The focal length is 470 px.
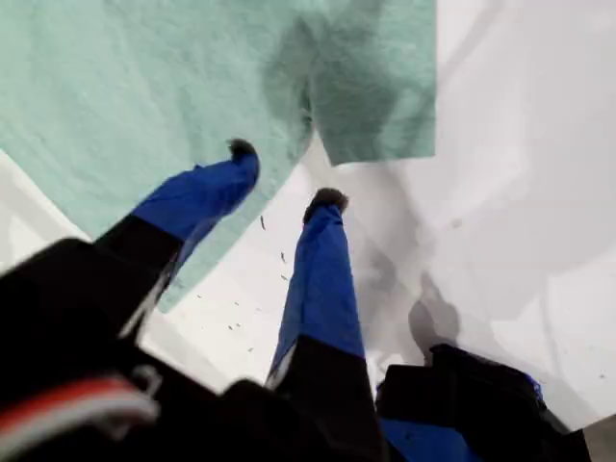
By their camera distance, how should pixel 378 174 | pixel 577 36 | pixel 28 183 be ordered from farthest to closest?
pixel 28 183, pixel 378 174, pixel 577 36

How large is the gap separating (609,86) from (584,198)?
0.059m

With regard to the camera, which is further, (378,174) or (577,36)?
(378,174)

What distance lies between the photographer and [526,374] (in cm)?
31.7

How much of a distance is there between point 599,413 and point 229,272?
10.87 inches

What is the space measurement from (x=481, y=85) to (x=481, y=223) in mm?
81

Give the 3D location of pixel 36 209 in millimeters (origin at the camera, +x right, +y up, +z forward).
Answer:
(-230, 19, 406)

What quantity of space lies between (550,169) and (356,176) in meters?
0.110

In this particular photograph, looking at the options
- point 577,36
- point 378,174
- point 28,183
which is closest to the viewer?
point 577,36

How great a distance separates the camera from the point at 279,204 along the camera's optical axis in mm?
333

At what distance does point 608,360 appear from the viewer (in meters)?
0.295

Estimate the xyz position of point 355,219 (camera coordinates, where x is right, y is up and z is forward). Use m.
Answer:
(0.034, 0.008, 0.317)

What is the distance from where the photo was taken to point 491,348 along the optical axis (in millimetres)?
319

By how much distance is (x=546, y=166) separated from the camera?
252 millimetres

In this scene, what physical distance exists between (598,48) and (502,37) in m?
0.043

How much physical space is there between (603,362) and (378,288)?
0.145 meters

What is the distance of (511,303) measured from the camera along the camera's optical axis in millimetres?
298

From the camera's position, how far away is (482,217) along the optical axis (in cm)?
27.8

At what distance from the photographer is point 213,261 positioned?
372 millimetres

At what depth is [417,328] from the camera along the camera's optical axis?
33.5 centimetres

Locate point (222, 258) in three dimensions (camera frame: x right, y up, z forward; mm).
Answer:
(-65, -21, 369)

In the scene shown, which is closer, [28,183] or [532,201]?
[532,201]

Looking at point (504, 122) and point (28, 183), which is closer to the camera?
point (504, 122)
